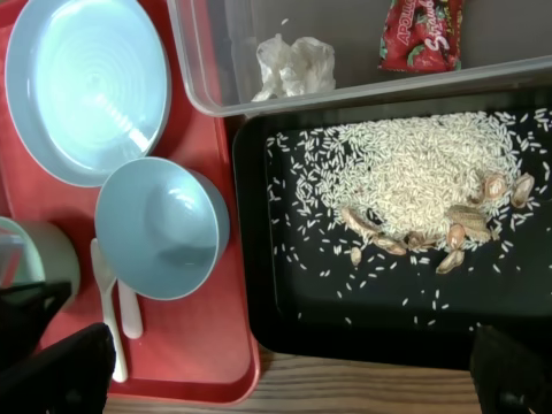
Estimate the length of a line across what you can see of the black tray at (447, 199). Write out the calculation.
Actual size ≈ 19.2 cm
Edges: (447, 98), (447, 367)
Size in the image = 367 - 98 = 269 px
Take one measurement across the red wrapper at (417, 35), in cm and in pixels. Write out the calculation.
Actual size ≈ 5.1 cm
Edges: (383, 34), (459, 37)
Size in the image = √((459 - 383)² + (37 - 34)²) = 76 px
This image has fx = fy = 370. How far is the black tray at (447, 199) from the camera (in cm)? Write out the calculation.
Depth = focal length · actual size / size in the image = 370 · 19.2 / 269 = 26.4 cm
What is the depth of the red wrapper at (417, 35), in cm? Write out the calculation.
Depth = focal length · actual size / size in the image = 370 · 5.1 / 76 = 24.8 cm
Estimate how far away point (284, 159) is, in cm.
31.0
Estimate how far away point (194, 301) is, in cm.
35.9
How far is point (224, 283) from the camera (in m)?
0.346
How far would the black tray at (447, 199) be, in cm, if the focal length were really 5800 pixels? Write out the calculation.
Depth = focal length · actual size / size in the image = 5800 · 19.2 / 269 = 414.0 cm
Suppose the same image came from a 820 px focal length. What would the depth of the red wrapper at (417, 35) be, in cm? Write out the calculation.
Depth = focal length · actual size / size in the image = 820 · 5.1 / 76 = 55.0 cm
